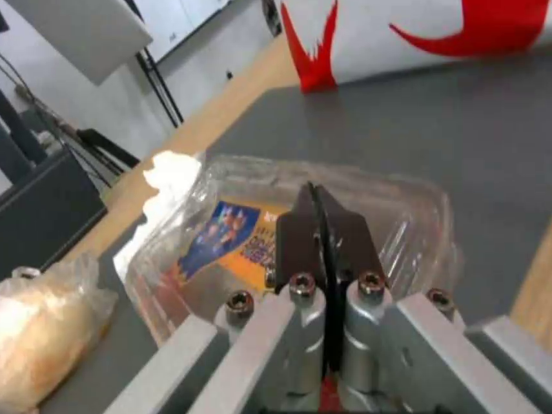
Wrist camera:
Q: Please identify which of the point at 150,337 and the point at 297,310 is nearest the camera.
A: point at 297,310
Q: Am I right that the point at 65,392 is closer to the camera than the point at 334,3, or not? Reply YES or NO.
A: YES
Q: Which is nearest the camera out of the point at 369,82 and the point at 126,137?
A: point at 369,82
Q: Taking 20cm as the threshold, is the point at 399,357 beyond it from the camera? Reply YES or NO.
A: NO
